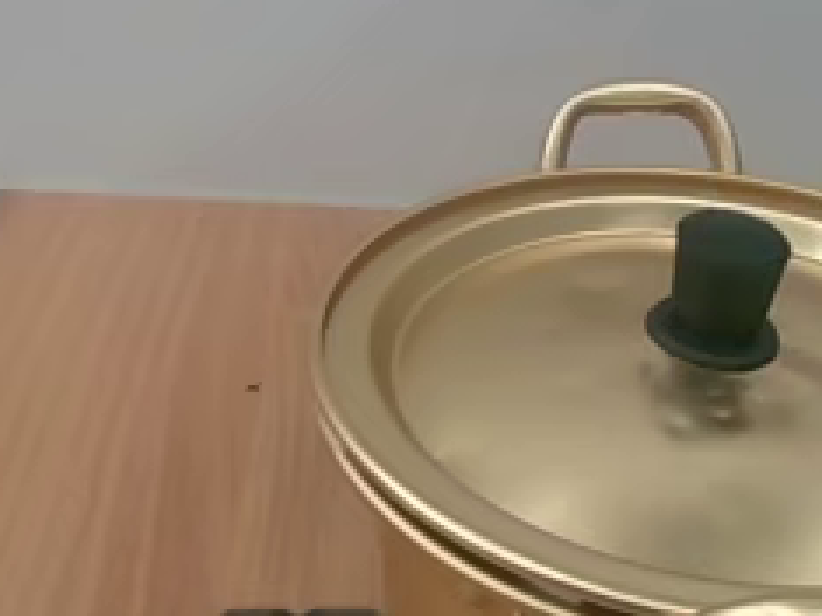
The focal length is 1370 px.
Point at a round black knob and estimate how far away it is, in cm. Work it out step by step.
Position in the image: (729, 257)
Edge pixels: (709, 365), (727, 212)
Size in pixels = √((727 − 709)² + (365 − 212)²) = 154 px
Actual size ≈ 3.1 cm
Depth = focal length × actual size ÷ size in pixels = 1370 × 3.1 ÷ 154 = 27.6 cm
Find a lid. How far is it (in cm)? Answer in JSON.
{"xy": [676, 397], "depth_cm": 26.9}
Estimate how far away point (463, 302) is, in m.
0.31
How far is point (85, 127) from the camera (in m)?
0.49
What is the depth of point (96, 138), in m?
0.49
